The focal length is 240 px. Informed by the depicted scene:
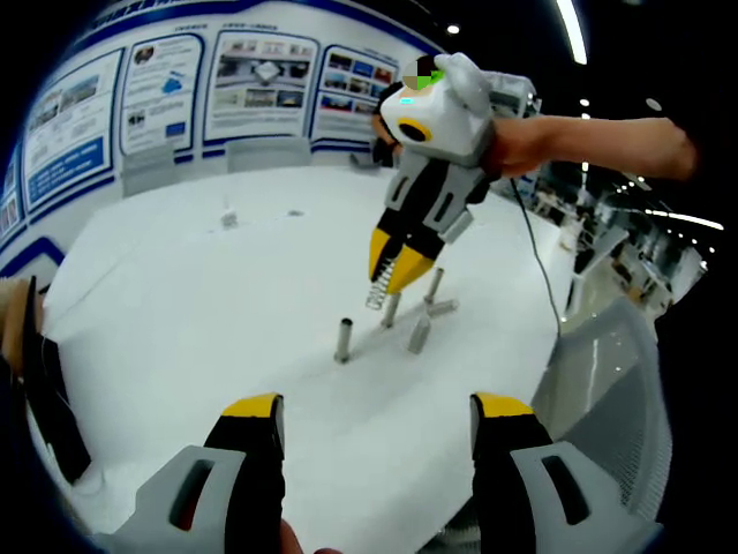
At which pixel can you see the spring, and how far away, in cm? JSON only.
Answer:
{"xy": [376, 296], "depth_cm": 23.1}

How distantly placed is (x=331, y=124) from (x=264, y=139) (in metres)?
1.491

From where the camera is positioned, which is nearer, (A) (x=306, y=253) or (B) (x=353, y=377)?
(B) (x=353, y=377)

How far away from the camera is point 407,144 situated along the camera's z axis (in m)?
0.182

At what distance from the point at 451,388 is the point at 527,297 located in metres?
0.324

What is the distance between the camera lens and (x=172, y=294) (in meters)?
0.270

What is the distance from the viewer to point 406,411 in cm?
22.0

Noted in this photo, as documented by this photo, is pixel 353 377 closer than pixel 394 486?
No

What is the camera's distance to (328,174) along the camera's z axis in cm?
97.9

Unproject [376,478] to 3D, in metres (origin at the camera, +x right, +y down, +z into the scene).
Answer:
(0.003, 0.166, 0.160)

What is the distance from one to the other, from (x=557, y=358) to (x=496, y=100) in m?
2.860

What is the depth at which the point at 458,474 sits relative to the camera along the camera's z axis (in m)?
0.166

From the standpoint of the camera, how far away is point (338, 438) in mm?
187

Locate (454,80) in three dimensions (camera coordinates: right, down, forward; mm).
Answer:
(52, -128, 109)

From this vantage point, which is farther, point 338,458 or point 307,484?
point 338,458

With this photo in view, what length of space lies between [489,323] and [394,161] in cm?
143.7

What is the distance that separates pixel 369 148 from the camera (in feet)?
8.285

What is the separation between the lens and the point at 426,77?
0.124 meters
